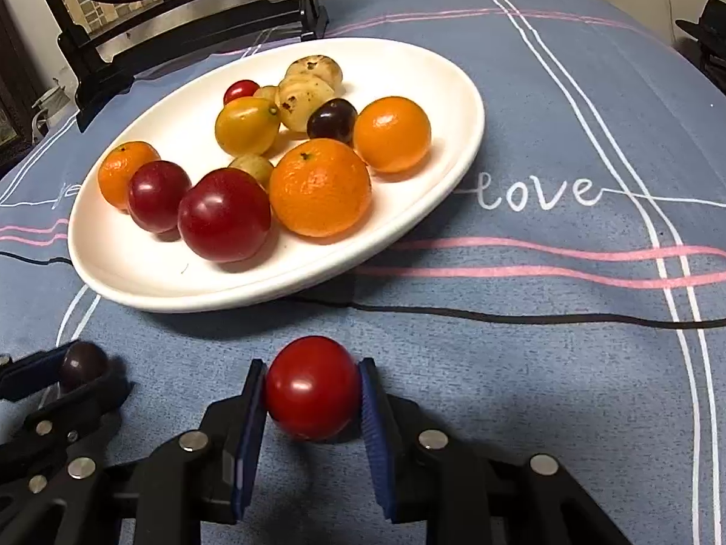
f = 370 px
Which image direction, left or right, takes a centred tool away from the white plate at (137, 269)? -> Right.
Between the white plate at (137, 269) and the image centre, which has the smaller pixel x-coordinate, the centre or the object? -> The object.
